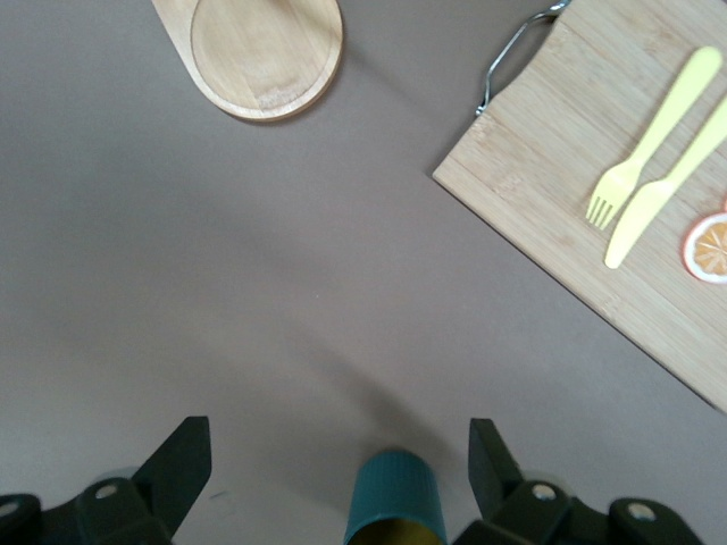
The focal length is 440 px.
<question>In this image, should the gripper shift left or right to narrow the gap between itself and the handle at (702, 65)?</question>
<answer>Right</answer>
<question>To get to the teal cup in this view, which way must the handle slide, left or right?</question>
<answer>Left</answer>
<question>On screen, relative to the handle, is the teal cup up or down?</question>
<answer>Down</answer>
<question>Is 0.3 meters forward too short, in the sense that the gripper's fingertips would stop short of the handle?</question>
<answer>Nope</answer>
